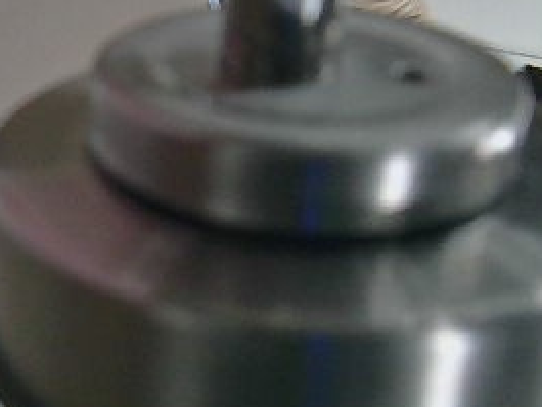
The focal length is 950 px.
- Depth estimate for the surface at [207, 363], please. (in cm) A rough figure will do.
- About 27 cm.
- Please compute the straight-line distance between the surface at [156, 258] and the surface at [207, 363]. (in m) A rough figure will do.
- Just about 0.04 m.
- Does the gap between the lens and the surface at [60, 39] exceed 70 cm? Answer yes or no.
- No.
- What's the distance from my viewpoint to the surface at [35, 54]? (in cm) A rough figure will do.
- The surface at [35, 54] sits about 41 cm away.
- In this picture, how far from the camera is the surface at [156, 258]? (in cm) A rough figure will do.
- Roughly 29 cm from the viewpoint.
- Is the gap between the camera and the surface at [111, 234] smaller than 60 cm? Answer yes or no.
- Yes.
